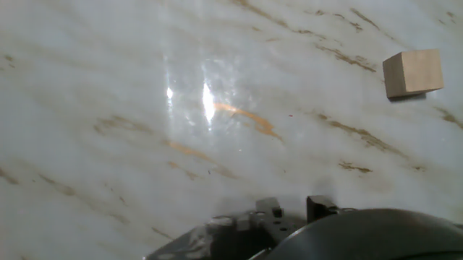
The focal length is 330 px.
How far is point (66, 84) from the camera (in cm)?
42.2
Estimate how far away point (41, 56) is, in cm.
42.2
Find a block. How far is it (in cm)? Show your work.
Position in the image: (412, 69)
Edges: (409, 51), (415, 93)
Size in pixels = √((415 - 409)² + (93 - 51)²) = 42 px
Actual size ≈ 5.1 cm
Distance = focal length × actual size / size in pixels = 330 × 5.1 / 42 = 40.1 cm
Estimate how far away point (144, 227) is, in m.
0.42
